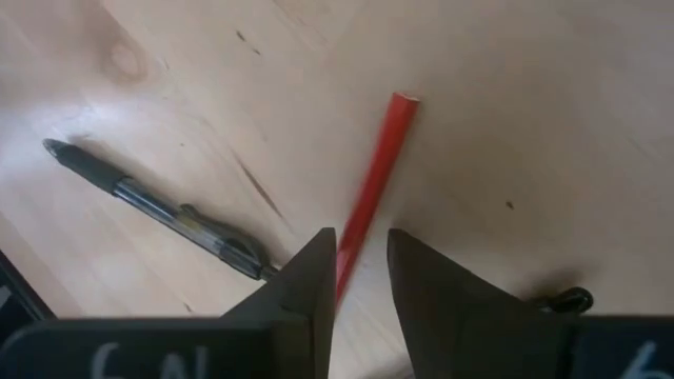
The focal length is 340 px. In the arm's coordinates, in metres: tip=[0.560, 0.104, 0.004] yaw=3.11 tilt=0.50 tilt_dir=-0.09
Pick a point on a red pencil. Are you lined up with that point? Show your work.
Red pencil: pixel (374, 190)
Where the gripper would land: (372, 240)
Error right in the image ~ 0.000 m
Error up in the image ~ 0.018 m
Image right, in the arm's axes = (cos(yaw), sin(yaw)) = (cos(3.11), sin(3.11)) = (-1.000, 0.032)
Image up, in the arm's axes = (-sin(yaw), cos(yaw)) = (-0.032, -1.000)
Move = error right * image right + error up * image up = 0.000 * (-1.000, 0.032) + 0.018 * (-0.032, -1.000) = (-0.001, -0.018) m
Goal = tip + move = (0.560, 0.104) + (-0.001, -0.018) = (0.559, 0.086) m
Length of the move = sqrt((-0.001)**2 + (-0.018)**2) = 0.018 m
Lined up (within 0.02 m)? 0.018 < 0.02, so yes
